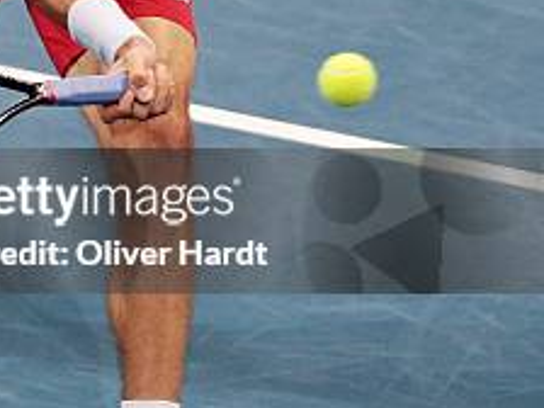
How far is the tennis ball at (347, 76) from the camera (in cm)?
1553.1
